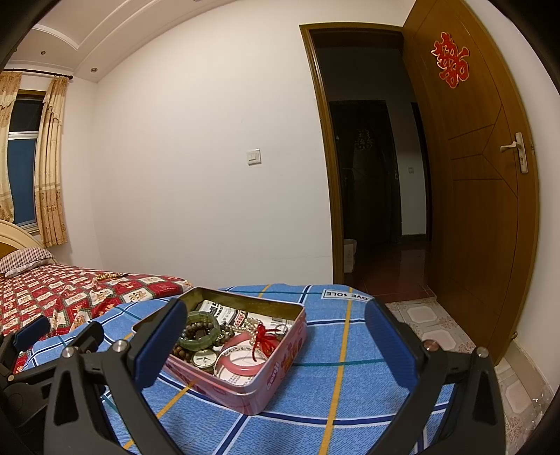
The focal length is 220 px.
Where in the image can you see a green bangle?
(203, 327)

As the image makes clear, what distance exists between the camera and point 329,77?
226.1 centimetres

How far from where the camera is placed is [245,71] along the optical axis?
3.662 feet

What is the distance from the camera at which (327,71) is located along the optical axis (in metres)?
2.242

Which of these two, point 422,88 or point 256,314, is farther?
point 422,88

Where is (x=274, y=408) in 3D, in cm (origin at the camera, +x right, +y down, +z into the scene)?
(0.1, 15.8, 15.3)

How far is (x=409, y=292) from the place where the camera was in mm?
1377

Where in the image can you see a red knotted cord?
(263, 338)

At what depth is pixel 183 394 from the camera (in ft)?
0.556

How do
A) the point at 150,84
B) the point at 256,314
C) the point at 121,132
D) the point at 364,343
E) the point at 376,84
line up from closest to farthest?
1. the point at 364,343
2. the point at 256,314
3. the point at 150,84
4. the point at 121,132
5. the point at 376,84

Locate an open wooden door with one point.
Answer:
(483,175)

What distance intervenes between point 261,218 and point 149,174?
993 millimetres

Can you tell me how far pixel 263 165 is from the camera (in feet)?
4.091

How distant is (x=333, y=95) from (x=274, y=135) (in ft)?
6.233

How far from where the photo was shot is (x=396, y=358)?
6.8 centimetres

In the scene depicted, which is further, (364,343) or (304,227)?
(304,227)

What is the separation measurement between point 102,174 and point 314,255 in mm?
2121

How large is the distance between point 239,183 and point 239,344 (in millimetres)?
1169

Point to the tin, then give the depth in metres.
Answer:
(266, 382), 0.160 metres

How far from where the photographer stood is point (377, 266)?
2014 millimetres

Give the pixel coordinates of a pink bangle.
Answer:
[238, 366]

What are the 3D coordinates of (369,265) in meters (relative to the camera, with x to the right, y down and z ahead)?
(0.992, 0.277, 2.055)
